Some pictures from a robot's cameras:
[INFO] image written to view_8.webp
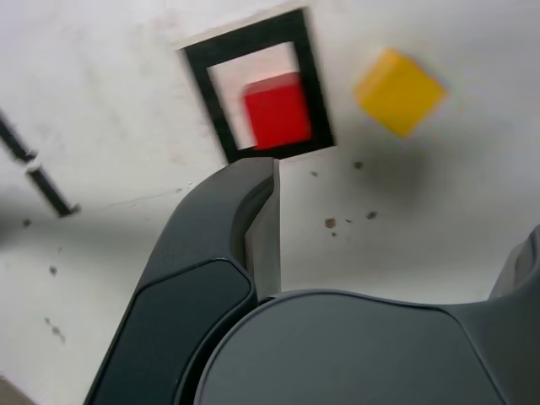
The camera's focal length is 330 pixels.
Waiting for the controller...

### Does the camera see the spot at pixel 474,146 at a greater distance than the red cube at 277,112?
yes

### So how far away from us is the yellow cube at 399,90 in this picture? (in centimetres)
23.4 cm

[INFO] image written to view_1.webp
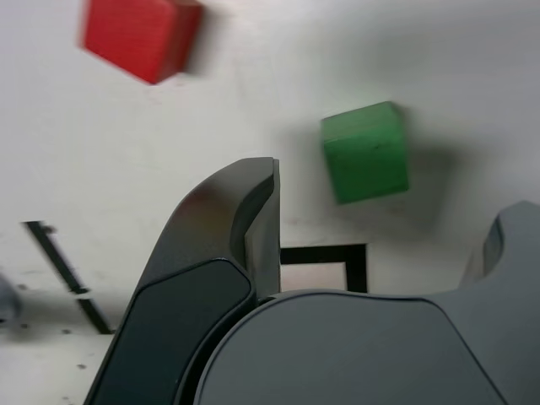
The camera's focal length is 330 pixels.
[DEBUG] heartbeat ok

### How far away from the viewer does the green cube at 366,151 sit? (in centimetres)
15.8 cm

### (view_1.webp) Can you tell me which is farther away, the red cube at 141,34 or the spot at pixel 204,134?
the spot at pixel 204,134

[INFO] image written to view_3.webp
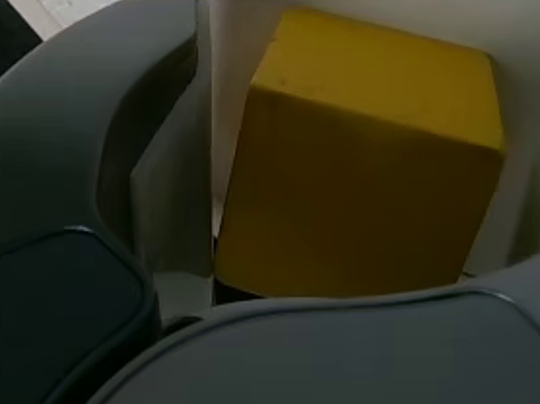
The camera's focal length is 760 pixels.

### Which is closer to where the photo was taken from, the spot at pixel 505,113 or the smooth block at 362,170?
the smooth block at 362,170

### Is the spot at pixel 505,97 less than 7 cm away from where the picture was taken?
no

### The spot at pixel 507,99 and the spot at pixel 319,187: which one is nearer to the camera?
the spot at pixel 319,187

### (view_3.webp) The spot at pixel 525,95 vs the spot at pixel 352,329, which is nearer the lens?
the spot at pixel 352,329

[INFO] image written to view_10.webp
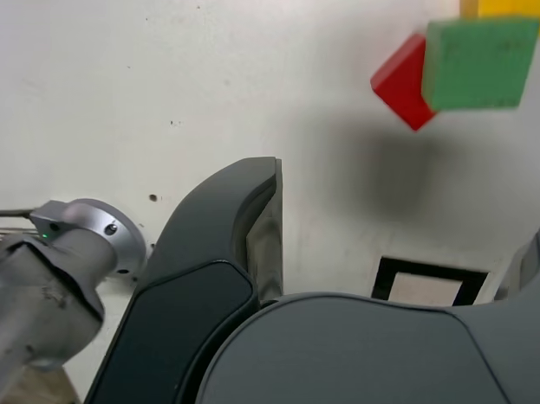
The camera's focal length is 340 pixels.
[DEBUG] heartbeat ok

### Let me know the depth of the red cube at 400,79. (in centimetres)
21.0 cm

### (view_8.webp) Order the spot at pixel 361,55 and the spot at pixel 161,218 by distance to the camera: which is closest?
the spot at pixel 361,55

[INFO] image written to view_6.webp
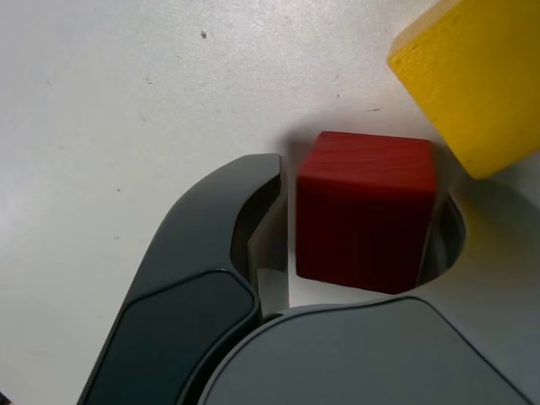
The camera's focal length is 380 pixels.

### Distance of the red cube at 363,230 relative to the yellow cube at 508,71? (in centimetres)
5.3 cm

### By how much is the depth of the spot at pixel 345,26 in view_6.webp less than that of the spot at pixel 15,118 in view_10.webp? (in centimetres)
20.9 cm

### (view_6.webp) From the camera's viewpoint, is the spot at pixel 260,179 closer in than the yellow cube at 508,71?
no

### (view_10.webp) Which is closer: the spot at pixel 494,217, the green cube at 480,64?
the green cube at 480,64

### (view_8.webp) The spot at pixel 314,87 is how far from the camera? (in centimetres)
25.3 cm

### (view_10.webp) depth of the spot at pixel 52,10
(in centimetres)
26.8 cm

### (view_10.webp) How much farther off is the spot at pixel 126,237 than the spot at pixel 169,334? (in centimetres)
30.4 cm

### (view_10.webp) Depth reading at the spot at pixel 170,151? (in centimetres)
31.4 cm

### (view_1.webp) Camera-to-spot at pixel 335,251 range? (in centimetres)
24.9 cm

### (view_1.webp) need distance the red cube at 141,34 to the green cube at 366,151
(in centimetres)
11.9 cm

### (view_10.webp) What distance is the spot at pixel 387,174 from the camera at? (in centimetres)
28.3 cm

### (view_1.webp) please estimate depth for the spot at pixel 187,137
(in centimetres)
21.6 cm

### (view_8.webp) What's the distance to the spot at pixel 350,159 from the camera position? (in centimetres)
28.3 cm

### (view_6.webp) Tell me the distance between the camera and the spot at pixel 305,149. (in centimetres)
14.8 cm

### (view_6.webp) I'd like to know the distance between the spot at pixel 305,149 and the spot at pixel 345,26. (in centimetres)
4.6 cm

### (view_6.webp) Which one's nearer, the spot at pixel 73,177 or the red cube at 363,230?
the red cube at 363,230

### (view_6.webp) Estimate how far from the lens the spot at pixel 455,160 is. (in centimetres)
13.2 cm

